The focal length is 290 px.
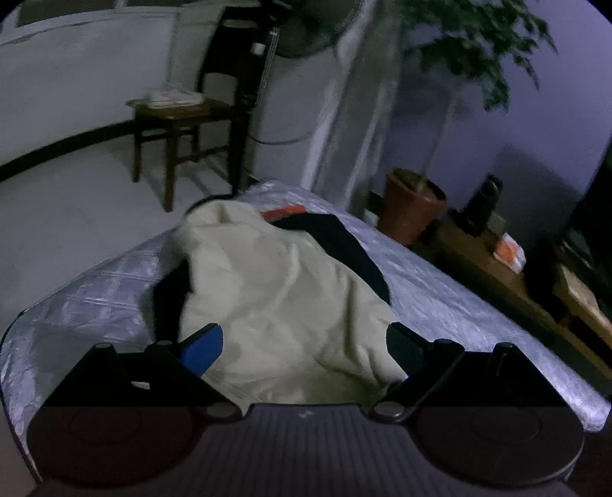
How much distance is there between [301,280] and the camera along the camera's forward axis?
1.056ft

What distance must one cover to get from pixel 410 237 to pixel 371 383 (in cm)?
83.2

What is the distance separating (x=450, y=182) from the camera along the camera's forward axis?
3.897 ft

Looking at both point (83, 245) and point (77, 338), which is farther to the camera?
point (83, 245)

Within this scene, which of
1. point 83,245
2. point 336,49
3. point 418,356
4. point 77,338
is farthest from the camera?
point 83,245

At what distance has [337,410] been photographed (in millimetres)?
60

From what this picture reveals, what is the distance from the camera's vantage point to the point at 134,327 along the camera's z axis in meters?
0.286

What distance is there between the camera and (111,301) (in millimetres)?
301

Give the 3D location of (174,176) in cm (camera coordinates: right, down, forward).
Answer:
(-53.3, -33.8, 104.8)

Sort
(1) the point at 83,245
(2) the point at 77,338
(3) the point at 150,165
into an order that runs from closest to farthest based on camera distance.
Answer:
(2) the point at 77,338, (1) the point at 83,245, (3) the point at 150,165

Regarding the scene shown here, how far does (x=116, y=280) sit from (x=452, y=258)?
3.187 feet

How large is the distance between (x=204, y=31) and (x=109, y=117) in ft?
3.069

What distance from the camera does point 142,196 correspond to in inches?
47.04

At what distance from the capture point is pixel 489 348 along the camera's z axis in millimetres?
386

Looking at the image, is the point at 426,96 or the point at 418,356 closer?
the point at 418,356

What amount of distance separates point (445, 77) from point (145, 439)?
144.5 cm

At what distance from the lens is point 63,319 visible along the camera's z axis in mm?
254

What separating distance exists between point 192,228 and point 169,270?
0.304 ft

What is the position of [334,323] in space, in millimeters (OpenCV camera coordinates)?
(32, 70, 300)

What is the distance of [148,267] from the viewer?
36.2 cm

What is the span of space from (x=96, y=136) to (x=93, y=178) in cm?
62.5

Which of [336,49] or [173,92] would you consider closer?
[336,49]

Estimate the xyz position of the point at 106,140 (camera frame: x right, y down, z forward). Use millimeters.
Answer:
(-1490, -887, 1626)
